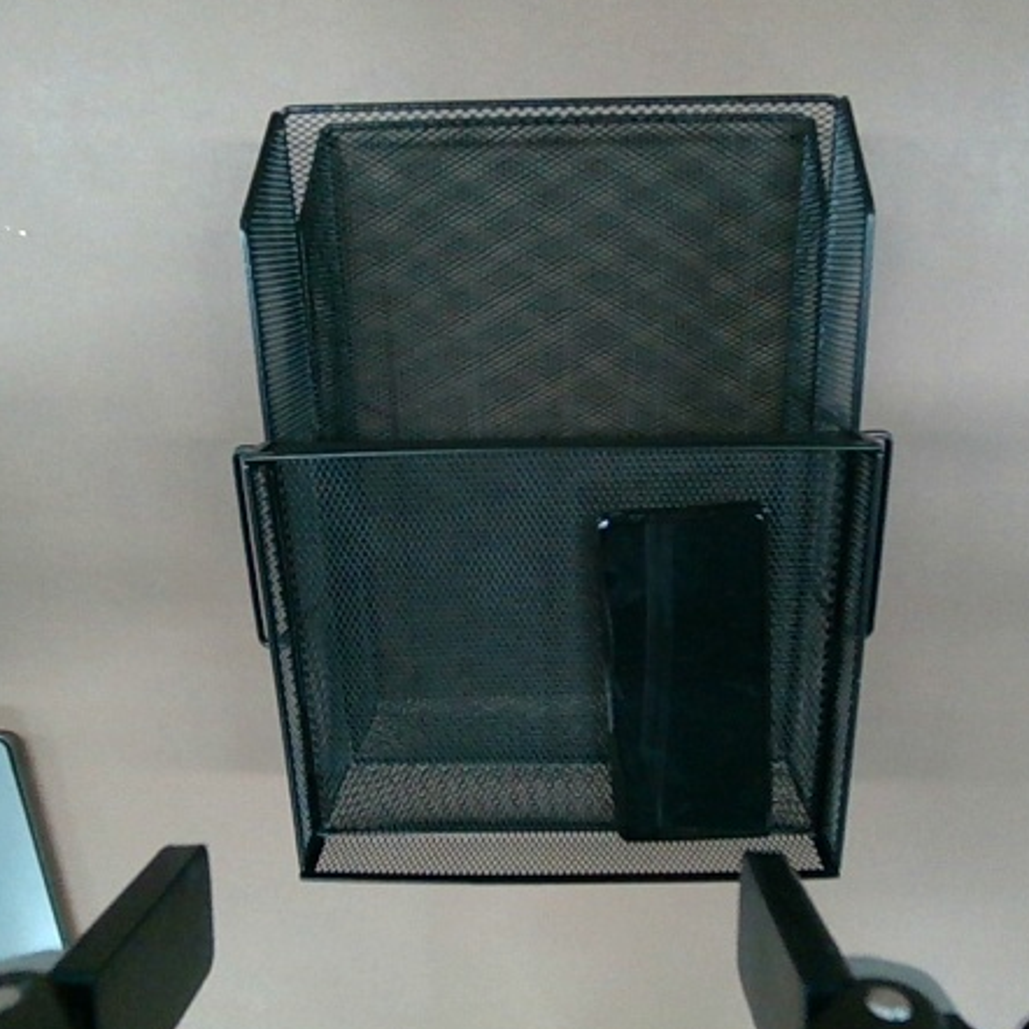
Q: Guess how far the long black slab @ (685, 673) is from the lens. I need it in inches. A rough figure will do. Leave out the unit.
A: 15
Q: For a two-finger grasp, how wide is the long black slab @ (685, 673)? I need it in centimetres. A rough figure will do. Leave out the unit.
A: 7
